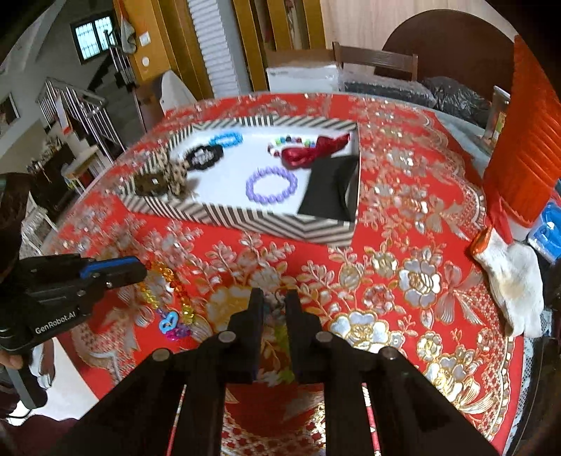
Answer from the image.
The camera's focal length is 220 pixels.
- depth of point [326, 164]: 22.5 centimeters
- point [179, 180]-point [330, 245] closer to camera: point [330, 245]
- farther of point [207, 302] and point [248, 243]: point [248, 243]
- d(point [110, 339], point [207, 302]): 13.1 centimeters
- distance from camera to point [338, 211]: 18.5 centimeters
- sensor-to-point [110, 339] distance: 17.0 centimeters
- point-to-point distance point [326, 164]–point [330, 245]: 9.3 centimeters
